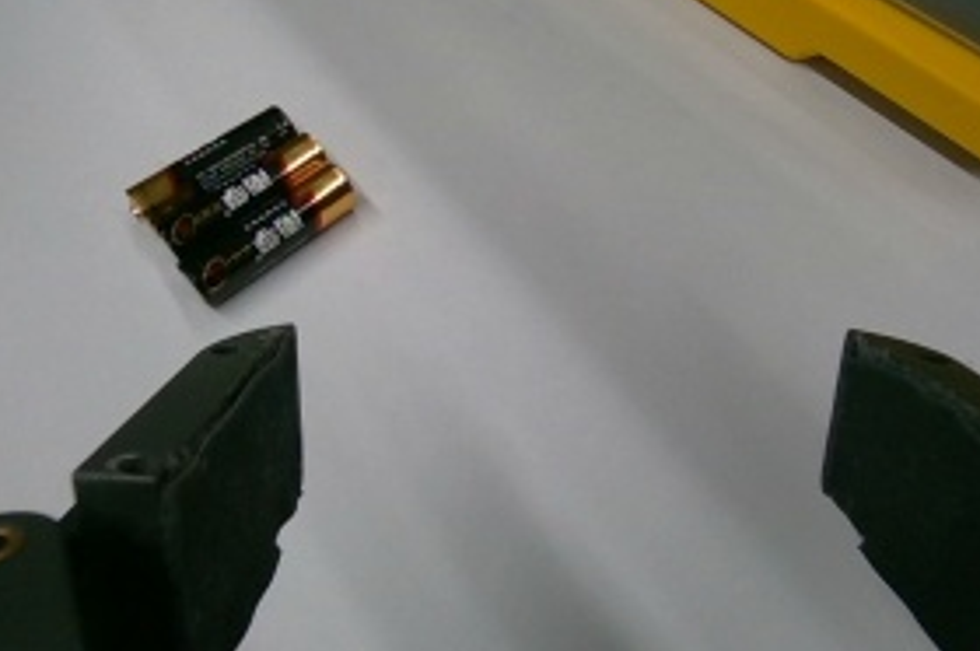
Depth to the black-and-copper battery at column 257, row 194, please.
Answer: 20.6 centimeters
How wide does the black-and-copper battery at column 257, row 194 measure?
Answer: 4.8 centimeters
